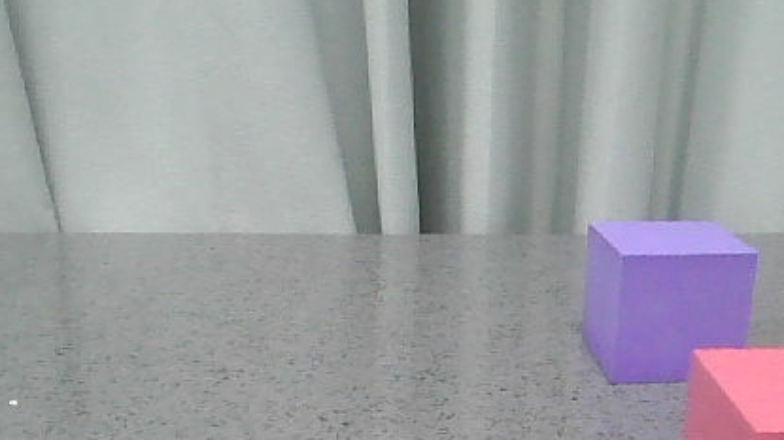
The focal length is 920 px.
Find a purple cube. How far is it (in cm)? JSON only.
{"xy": [669, 284], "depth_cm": 39.8}
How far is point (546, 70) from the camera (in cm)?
66.2
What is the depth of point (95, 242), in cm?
60.9
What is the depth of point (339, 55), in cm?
63.3
